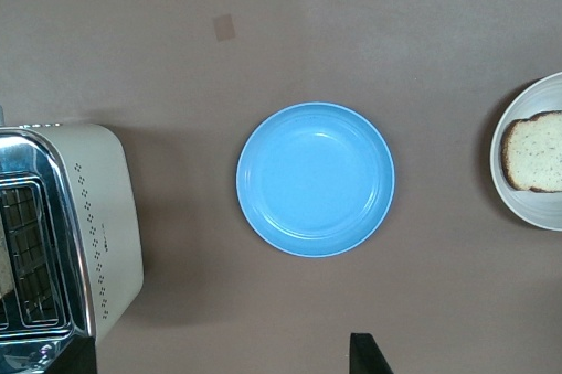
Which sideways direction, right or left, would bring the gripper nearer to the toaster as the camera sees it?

left

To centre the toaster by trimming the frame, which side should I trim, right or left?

right

